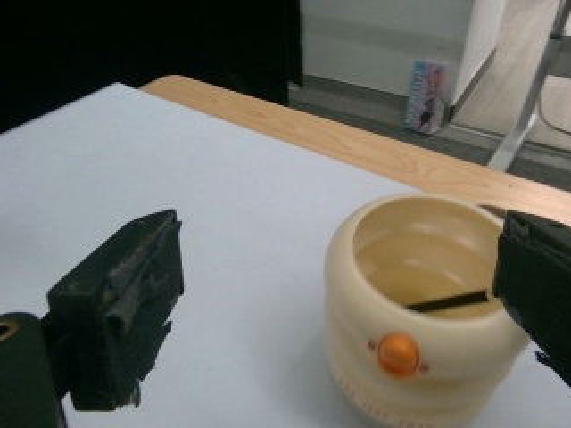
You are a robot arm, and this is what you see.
Which half of a mirrored copy of this photo contains the orange knob, right or left? Return JSON.
Answer: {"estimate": "left"}
Drag the thin dark strip horizontally toward the nearest side edge of the frame. Which of its sides is at the back, left or right? Return JSON.
Answer: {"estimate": "left"}
To move the thin dark strip away from the middle of the image, do I slide it right or left? Return JSON.
Answer: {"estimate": "right"}
Does `assert z(the orange knob) <= z(the thin dark strip)` pass, with z the distance along the camera's optical axis? Return JSON.
Answer: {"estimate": "yes"}
